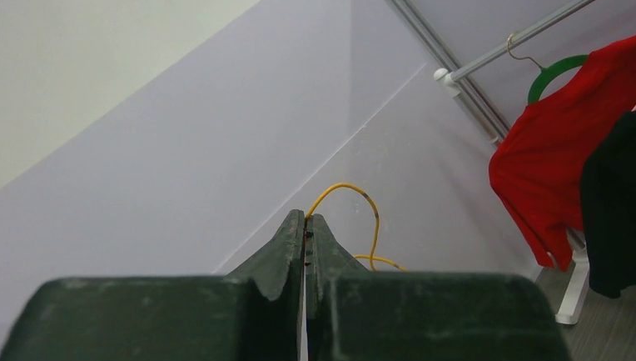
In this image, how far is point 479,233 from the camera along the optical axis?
897mm

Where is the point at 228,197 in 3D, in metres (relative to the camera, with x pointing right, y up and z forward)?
(-0.175, -0.033, 0.700)

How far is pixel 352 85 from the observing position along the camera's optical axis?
0.832 metres

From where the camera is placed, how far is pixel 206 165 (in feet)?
2.274

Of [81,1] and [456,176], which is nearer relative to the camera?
[81,1]

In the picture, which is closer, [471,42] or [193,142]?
[193,142]

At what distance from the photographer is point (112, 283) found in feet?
0.113

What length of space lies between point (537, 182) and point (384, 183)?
30.3cm

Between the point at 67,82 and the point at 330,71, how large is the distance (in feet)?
1.787

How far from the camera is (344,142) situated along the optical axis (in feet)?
2.638

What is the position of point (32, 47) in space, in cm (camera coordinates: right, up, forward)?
(-55.9, 26.1, 68.0)

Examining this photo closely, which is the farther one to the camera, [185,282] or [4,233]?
[4,233]

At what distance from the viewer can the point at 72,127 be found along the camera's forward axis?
26.87 inches

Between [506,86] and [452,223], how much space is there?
1.164 feet

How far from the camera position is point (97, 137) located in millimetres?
633

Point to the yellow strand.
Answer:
(377, 227)

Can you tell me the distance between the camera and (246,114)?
73.6cm

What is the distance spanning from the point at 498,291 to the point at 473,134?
98.8 centimetres
